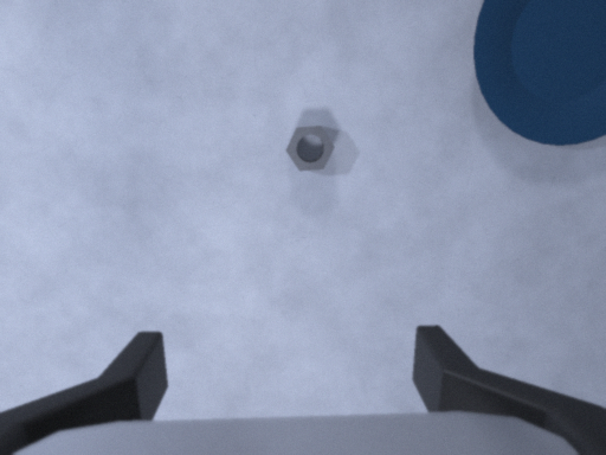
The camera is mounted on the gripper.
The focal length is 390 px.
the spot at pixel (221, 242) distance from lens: 40cm
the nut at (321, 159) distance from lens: 35cm
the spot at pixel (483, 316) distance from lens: 42cm
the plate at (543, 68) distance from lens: 35cm
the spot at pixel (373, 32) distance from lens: 35cm
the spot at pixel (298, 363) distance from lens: 43cm
